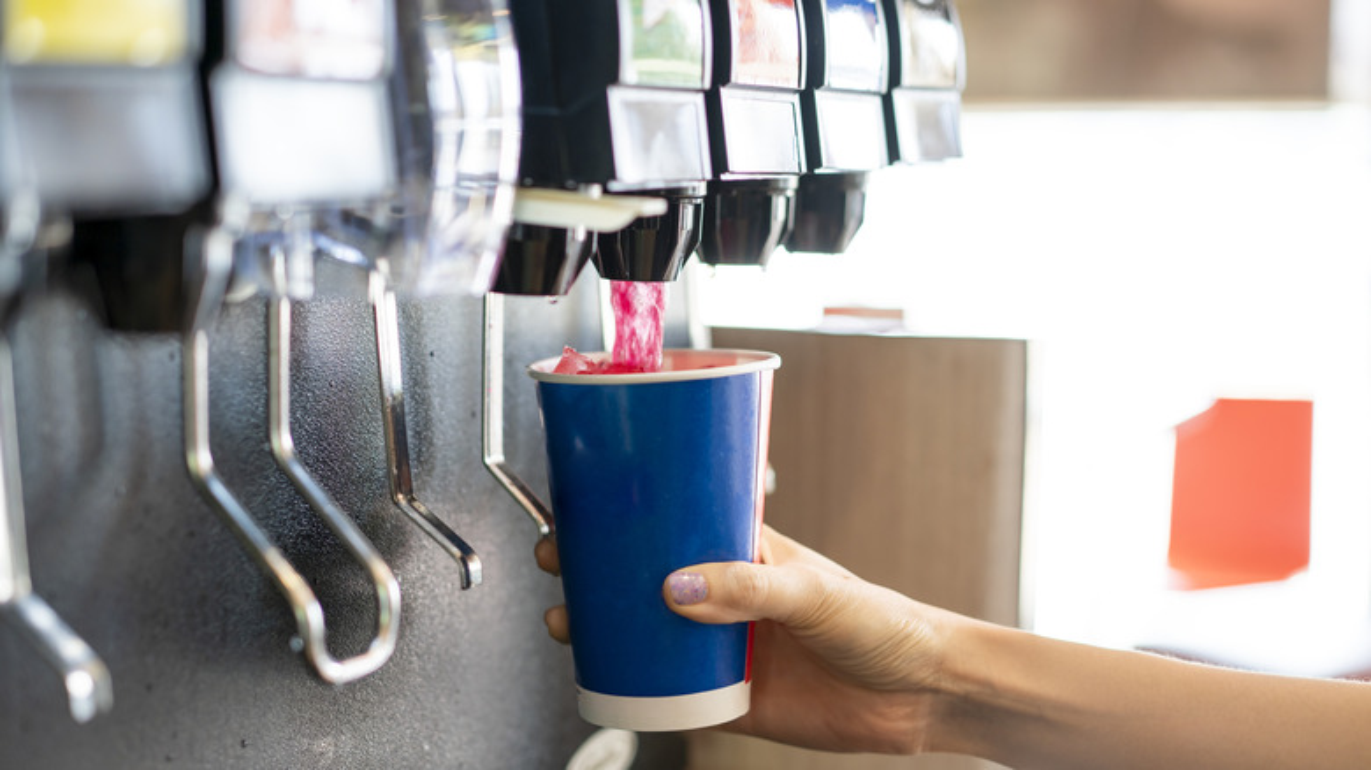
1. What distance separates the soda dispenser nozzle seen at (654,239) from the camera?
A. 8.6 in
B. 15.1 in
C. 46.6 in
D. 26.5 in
D
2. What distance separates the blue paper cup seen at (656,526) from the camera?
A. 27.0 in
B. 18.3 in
A
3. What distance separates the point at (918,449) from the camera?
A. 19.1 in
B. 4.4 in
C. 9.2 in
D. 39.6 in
D
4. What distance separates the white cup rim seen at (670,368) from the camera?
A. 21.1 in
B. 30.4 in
B
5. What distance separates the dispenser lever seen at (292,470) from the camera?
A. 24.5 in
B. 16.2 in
A
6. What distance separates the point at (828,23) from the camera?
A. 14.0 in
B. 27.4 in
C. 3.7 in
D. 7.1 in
B
